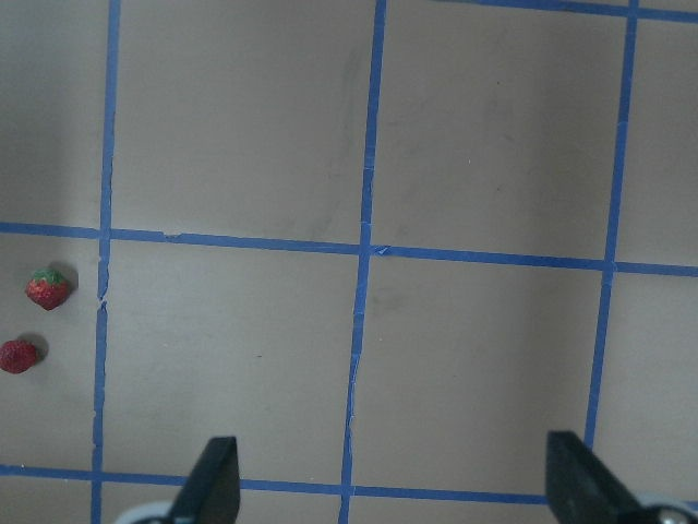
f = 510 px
So is point (51,449) further from the camera than 8.4in, would you say? Answer: yep
So is point (612,191) further from the camera than 9in, would you say? Answer: yep
So is point (87,167) further from the camera than 8in, would you say? Answer: yep
So is point (628,425) further from the camera than 9.1in, would you say? Answer: yep
So is point (127,329) further from the camera than 10in, would you say? Answer: yep
So is point (556,292) further from the camera than 15in, would you say? Answer: yep
So how far away from us is point (644,129) in this picture? Give it in inches. Reply in plain English. Answer: The camera is separated from point (644,129) by 18.6in.
Calculate the distance from point (127,329) to point (87,167). Give it in inches. Reply in plain English. Answer: From point (127,329) to point (87,167) it is 6.1in.
